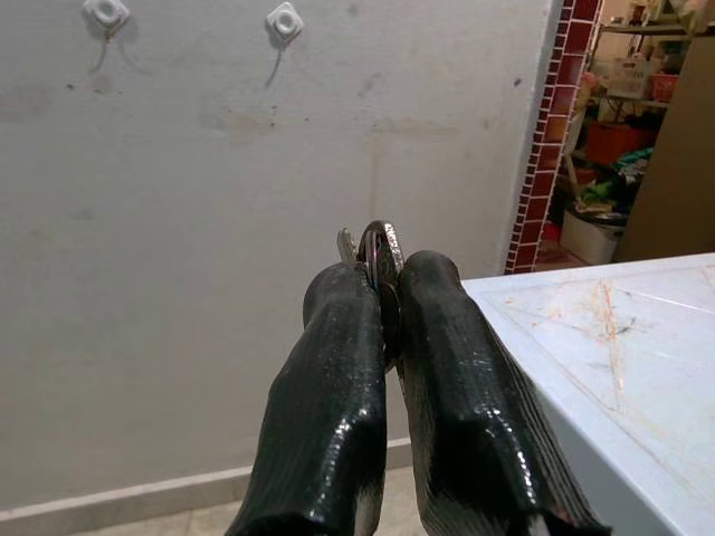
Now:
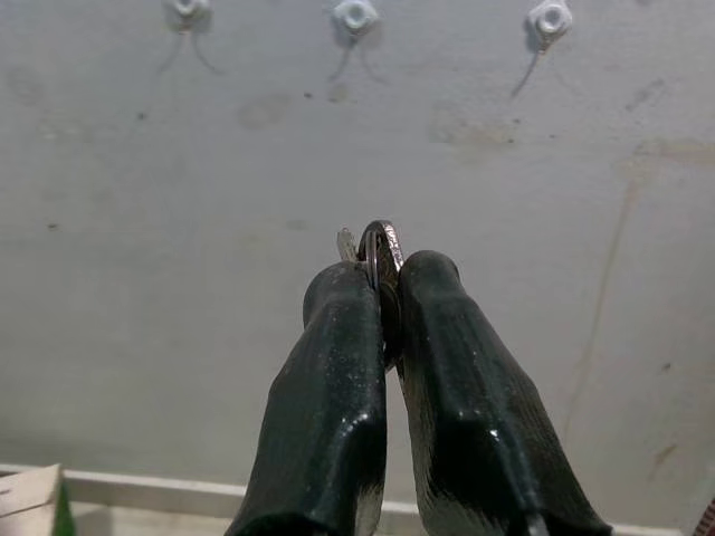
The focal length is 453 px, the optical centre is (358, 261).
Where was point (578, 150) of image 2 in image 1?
[328, 129]
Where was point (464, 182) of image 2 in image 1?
[238, 162]
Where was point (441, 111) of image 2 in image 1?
[206, 99]
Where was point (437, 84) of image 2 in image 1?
[198, 76]
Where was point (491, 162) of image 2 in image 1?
[258, 143]
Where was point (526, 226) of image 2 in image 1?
[299, 196]
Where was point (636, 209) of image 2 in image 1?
[381, 175]
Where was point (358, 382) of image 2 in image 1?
on the gripper
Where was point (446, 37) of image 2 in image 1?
[198, 34]
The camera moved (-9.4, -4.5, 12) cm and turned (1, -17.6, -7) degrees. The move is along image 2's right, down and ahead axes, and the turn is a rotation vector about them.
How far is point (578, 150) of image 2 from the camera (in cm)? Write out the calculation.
In image 1: (328, 129)
Lens distortion: small
Without the rotation = (328, 129) rotated by (-1, 17.6, 7) degrees = (485, 139)
Parallax in x = 485 − 578 = -93 px
Pixels from centre = 485 − 358 = 127 px
Depth = (focal length × move right − pixels from centre × move ahead) / parallax = (453 × (-9.4) − 127 × 12) / (-93) = (-4258.2 − 1524) / (-93) = -5782.2 / (-93) = 62.2 cm
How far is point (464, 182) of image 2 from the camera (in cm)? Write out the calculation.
In image 1: (238, 162)
Lens distortion: small
Without the rotation = (238, 162) rotated by (-1, 17.6, 7) degrees = (392, 168)
Parallax in x = 392 − 464 = -72 px
Pixels from centre = 392 − 358 = 34 px
Depth = (focal length × move right − pixels from centre × move ahead) / parallax = (453 × (-9.4) − 34 × 12) / (-72) = (-4258.2 − 408) / (-72) = -4666.2 / (-72) = 64.8 cm
